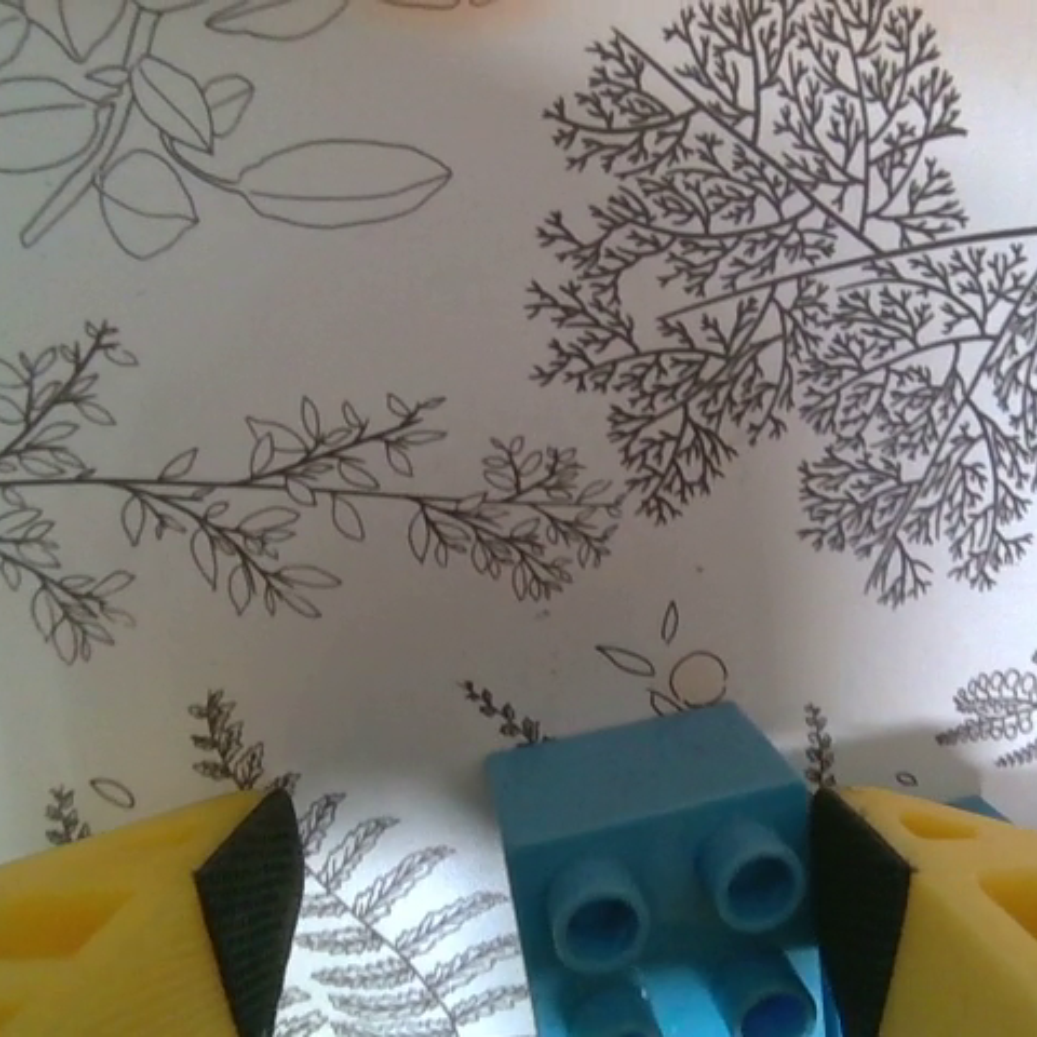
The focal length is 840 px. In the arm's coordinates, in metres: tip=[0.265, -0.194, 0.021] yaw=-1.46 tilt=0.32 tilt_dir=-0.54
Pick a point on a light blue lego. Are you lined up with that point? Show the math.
Light blue lego: pixel (670, 876)
Spot straight below the gripper: (552, 827)
Gap right in the picture ≈ 0.010 m
Gap up in the picture ≈ 0.000 m
Picture right, in the arm's axes = (cos(yaw), sin(yaw)) = (cos(-1.46), sin(-1.46)) = (0.111, -0.994)
Picture up, in the arm's axes = (-sin(yaw), cos(yaw)) = (0.994, 0.111)
Move = gap right × picture right + gap up × picture up = 0.010 × (0.111, -0.994) + 0.000 × (0.994, 0.111) = (0.001, -0.010) m
New position = tip + move = (0.265, -0.194) + (0.001, -0.010) = (0.266, -0.204) m
Distance to move = √(0.001² + (-0.010)²) = 0.010 m
Lined up (within 0.02 m)? 0.010 < 0.02, so yes
